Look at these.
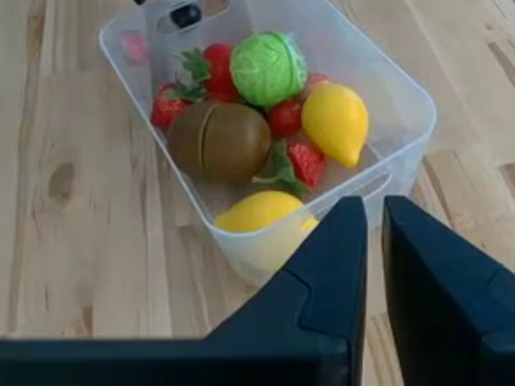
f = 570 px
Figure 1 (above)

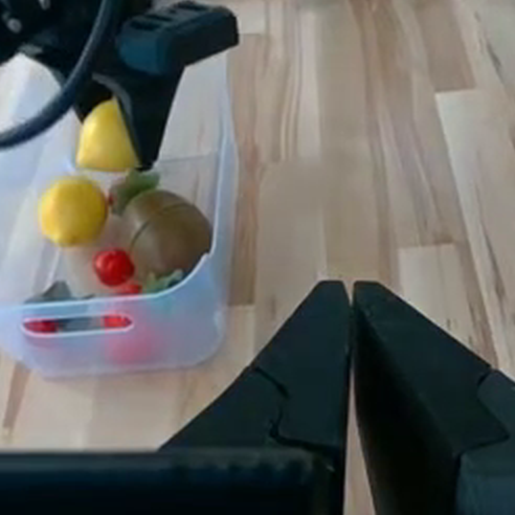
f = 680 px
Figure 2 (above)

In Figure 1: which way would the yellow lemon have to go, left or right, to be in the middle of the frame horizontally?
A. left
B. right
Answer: A
